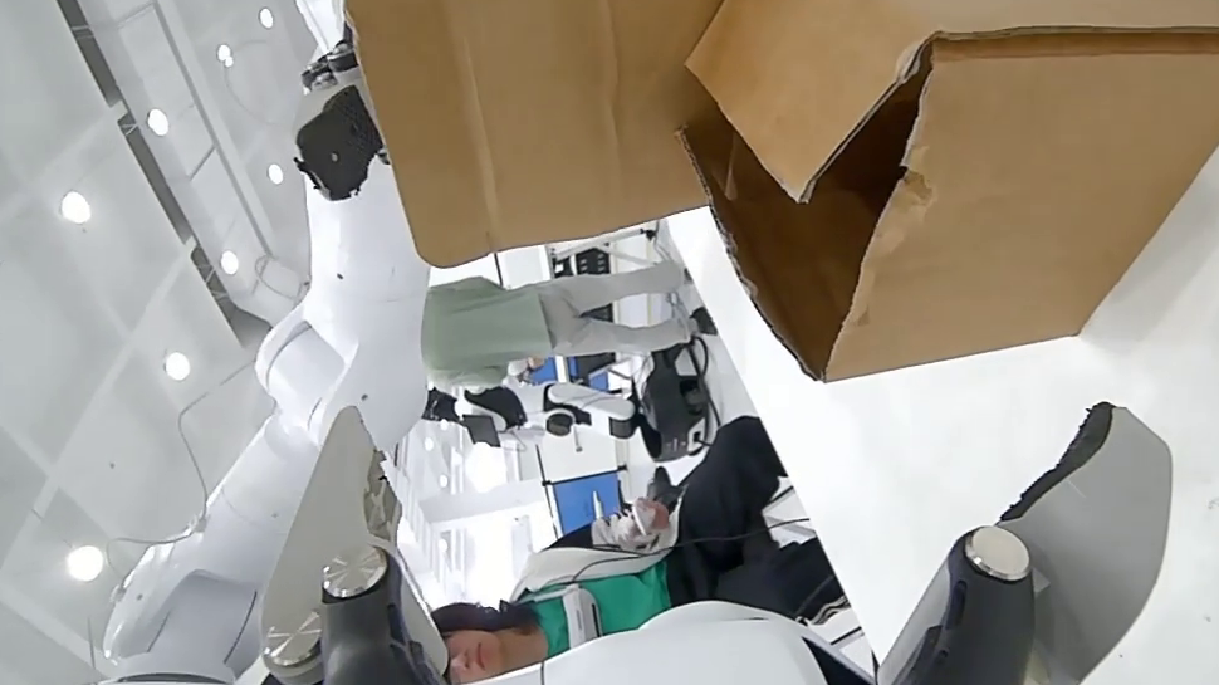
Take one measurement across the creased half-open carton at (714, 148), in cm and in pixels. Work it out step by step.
Physical size: about 18.9 cm
Opposite edges: (387, 144), (1208, 156)
Apparent size = sqrt((1208 - 387)^2 + (156 - 144)^2) = 821 px
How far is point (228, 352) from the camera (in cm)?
451.9
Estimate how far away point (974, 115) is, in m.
0.098
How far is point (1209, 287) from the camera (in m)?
0.129
